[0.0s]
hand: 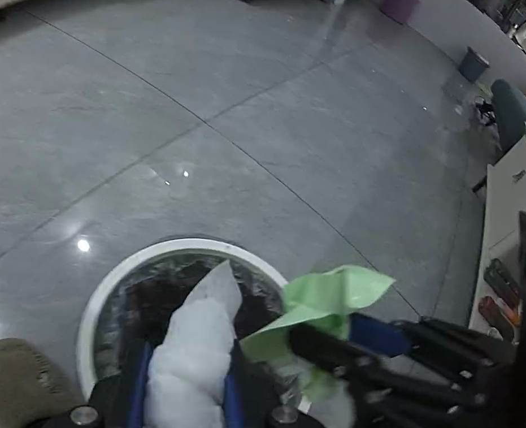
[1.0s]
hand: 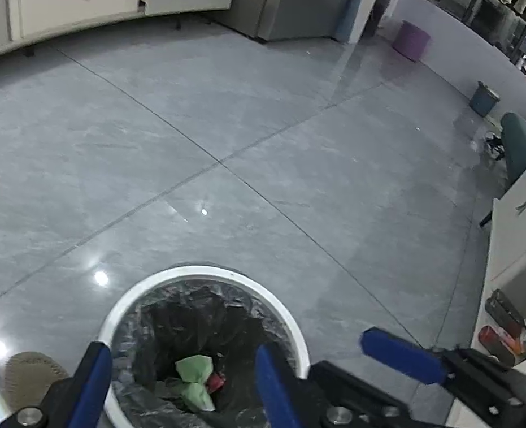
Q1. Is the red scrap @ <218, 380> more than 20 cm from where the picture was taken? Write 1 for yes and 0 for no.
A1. 1

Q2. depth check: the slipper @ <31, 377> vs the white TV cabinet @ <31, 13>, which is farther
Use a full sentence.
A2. Of the slipper @ <31, 377> and the white TV cabinet @ <31, 13>, the one farther from the camera is the white TV cabinet.

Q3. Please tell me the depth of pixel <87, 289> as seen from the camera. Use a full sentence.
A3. From the viewpoint of this photo, pixel <87, 289> is 60.6 cm away.

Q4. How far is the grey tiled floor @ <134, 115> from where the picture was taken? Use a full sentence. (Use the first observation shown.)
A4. The camera sees the grey tiled floor @ <134, 115> at a depth of 82.5 cm.

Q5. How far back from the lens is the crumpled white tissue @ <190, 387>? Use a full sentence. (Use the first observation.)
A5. The depth of the crumpled white tissue @ <190, 387> is 9.0 cm.

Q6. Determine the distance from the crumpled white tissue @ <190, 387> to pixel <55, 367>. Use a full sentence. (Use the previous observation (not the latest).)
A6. The 3D distance between the crumpled white tissue @ <190, 387> and pixel <55, 367> comes to 46.5 cm.

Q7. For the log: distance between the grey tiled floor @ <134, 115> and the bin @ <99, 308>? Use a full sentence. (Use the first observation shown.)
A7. The bin @ <99, 308> lies at a distance from the grey tiled floor @ <134, 115> of about 66.0 cm.

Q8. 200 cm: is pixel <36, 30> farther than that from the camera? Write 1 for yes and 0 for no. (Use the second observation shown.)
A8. 0

